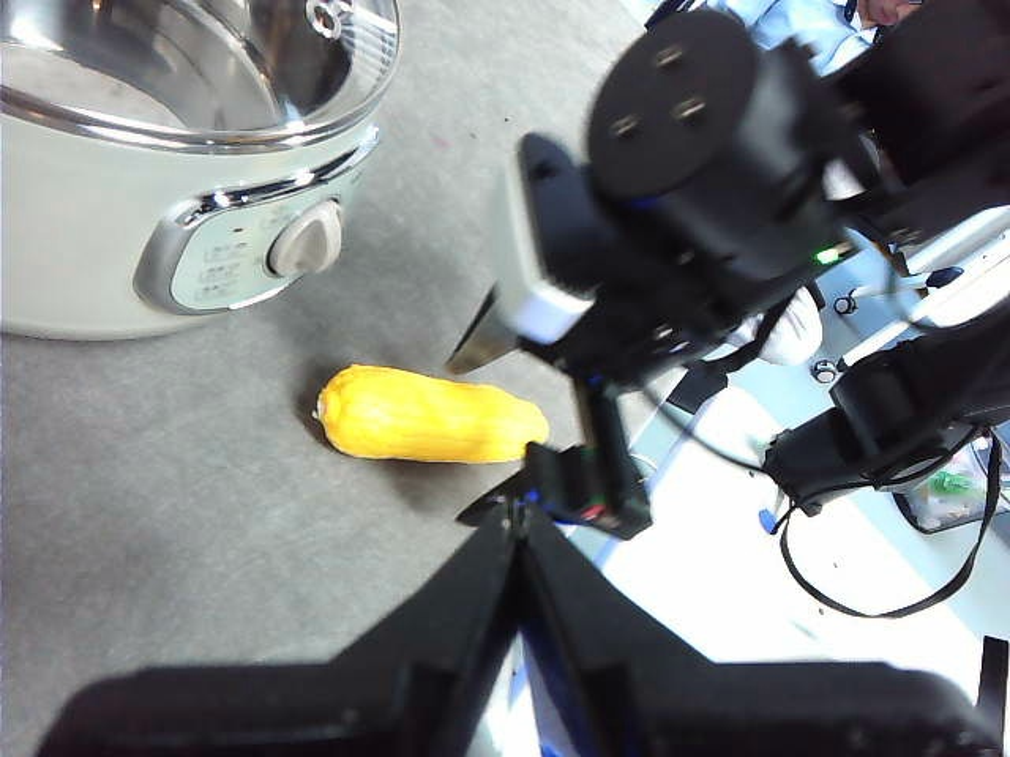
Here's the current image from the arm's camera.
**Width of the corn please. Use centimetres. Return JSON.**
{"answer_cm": 4.2}

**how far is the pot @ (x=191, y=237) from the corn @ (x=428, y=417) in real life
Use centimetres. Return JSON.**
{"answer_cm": 14.0}

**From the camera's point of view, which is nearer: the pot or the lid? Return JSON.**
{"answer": "pot"}

